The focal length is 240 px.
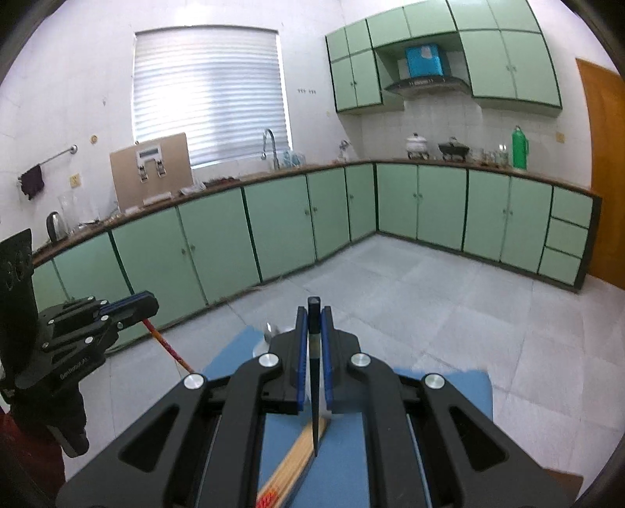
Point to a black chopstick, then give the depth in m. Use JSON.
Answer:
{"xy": [314, 375], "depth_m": 0.116}

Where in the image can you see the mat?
(344, 468)

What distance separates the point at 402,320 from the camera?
1.236 metres

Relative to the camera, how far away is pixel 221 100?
63.03 inches

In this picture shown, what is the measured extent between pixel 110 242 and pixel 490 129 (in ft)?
9.902

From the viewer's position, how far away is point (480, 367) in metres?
0.819

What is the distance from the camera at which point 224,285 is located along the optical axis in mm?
1516

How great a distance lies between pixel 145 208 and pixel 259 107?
4.553 feet

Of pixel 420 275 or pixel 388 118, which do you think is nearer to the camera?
pixel 420 275

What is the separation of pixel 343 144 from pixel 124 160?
6.995 ft

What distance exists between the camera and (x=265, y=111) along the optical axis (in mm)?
1883

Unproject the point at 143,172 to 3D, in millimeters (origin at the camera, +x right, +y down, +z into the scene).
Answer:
(-1062, -522, 1153)

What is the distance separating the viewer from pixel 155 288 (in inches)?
47.56

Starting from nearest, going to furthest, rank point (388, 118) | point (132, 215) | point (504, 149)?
1. point (132, 215)
2. point (504, 149)
3. point (388, 118)

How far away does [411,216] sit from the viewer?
2.078 metres

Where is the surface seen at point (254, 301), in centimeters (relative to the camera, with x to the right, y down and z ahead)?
(-40.0, 31.0, 157.5)

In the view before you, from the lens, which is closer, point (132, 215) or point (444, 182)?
point (132, 215)

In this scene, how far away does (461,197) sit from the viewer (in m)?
1.616

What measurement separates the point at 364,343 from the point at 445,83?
80.13 inches
